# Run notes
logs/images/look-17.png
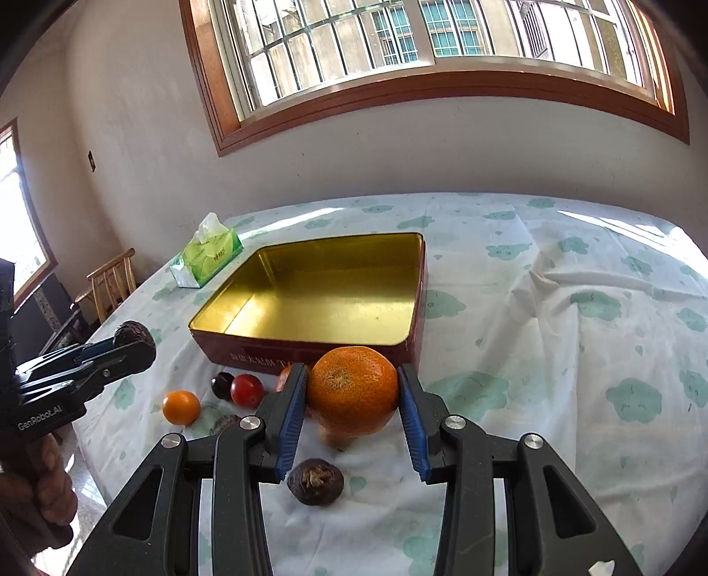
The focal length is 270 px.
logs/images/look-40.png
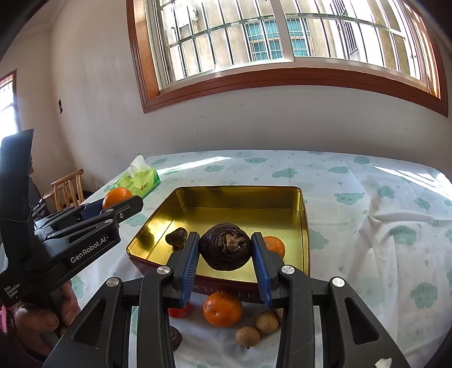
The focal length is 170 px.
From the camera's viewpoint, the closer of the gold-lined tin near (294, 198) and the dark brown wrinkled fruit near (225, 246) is the dark brown wrinkled fruit.
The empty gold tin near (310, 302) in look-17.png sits 33 centimeters from the camera.
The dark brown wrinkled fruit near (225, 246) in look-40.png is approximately 3 centimeters in width.
